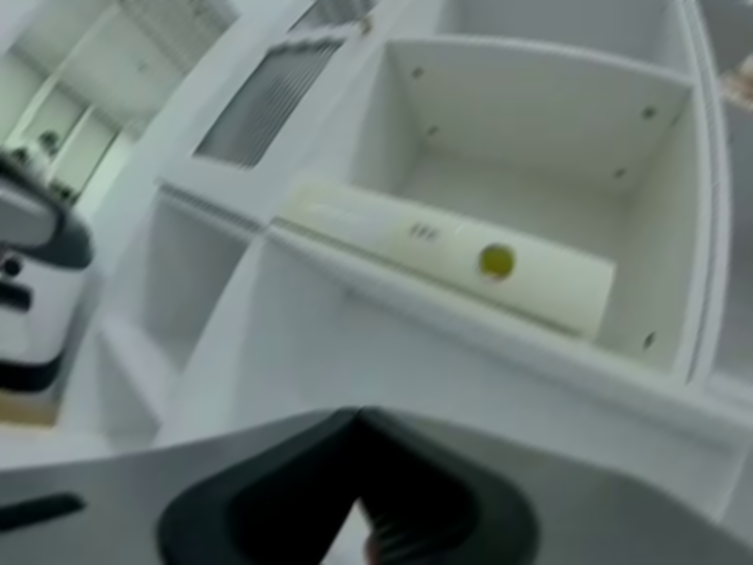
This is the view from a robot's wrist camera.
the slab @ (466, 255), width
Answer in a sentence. The real-world width of the slab @ (466, 255) is close to 5.7 cm.
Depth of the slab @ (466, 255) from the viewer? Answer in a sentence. From the viewpoint of this photo, the slab @ (466, 255) is 23.1 cm away.
